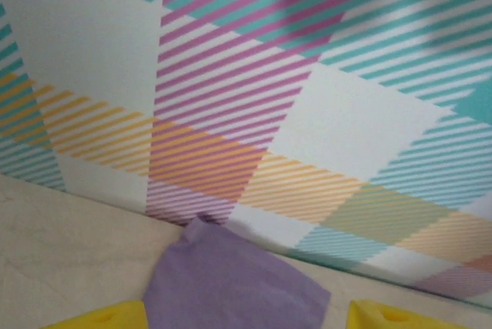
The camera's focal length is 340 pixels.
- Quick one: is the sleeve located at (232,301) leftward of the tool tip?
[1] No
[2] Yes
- [2] Yes
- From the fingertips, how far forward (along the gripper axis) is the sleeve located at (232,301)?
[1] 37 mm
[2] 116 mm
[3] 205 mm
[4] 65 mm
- [3] 205 mm
